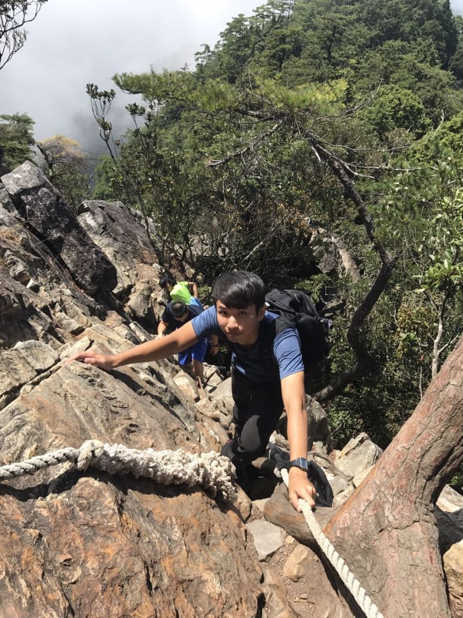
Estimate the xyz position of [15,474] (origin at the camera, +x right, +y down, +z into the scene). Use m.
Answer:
(-1.21, 0.92, 2.45)

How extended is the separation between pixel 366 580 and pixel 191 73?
476 inches

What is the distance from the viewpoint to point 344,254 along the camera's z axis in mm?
18062

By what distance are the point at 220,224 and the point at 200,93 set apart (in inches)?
216

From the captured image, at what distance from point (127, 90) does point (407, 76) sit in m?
51.2

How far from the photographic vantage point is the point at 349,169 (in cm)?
1004

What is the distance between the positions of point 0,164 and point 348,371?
21.5 m

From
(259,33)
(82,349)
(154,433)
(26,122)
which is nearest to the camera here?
(154,433)

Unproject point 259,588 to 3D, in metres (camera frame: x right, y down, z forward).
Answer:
(0.19, 1.89, 2.96)

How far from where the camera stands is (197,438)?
4.68 m

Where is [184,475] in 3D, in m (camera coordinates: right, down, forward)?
(-0.35, 1.23, 3.23)

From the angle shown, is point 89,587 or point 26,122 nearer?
point 89,587

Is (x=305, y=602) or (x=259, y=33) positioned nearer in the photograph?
(x=305, y=602)

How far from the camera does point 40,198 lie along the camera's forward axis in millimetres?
10109

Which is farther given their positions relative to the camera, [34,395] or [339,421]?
[339,421]

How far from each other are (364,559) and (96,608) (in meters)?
1.61

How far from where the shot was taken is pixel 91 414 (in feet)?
11.3

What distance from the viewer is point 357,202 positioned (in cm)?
1041

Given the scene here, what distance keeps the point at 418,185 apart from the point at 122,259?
886 centimetres

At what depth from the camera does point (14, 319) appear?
17.3ft

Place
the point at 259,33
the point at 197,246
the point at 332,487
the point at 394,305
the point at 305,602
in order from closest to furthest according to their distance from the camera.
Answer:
the point at 305,602, the point at 332,487, the point at 394,305, the point at 197,246, the point at 259,33

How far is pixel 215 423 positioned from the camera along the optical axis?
5.72m

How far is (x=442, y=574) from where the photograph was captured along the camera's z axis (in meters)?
2.62
